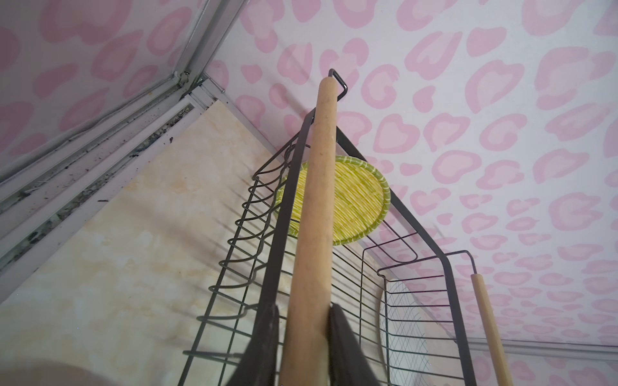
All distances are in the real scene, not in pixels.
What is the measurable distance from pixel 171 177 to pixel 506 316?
37.57 inches

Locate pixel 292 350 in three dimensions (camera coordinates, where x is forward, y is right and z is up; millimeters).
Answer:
(76, -3, -52)

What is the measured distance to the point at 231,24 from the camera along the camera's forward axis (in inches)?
12.13

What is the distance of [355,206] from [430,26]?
23.6 cm

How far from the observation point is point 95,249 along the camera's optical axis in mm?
200

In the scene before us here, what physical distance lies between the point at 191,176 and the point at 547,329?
103.8 cm

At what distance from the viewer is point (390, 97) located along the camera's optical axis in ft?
1.085

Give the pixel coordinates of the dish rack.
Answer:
(401,206)

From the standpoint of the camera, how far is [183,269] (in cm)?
24.5

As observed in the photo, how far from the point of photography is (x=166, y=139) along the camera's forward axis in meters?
0.288

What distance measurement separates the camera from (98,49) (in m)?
0.194

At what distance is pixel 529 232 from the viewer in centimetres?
43.7

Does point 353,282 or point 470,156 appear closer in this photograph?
point 470,156

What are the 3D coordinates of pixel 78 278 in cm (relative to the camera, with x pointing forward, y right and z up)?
(18.6, -19.2, -7.0)

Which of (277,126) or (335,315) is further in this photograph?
(277,126)

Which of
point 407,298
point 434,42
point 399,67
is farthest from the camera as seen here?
point 407,298

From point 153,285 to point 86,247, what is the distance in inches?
2.61

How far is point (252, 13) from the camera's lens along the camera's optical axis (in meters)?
0.301
